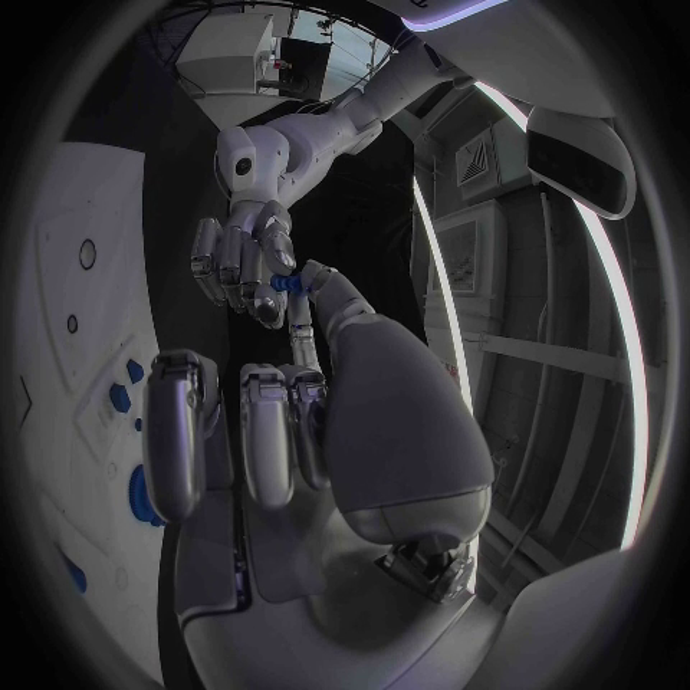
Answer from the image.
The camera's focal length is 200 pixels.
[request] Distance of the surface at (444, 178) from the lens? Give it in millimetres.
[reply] 2087 millimetres.
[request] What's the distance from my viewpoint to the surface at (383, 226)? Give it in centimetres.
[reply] 102.8 centimetres.
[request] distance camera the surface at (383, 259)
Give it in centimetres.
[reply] 102.6 centimetres.
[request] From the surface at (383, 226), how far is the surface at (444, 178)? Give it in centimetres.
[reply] 209.5 centimetres.
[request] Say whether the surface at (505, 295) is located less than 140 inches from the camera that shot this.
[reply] Yes.
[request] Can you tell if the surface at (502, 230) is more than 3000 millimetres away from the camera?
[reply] No.
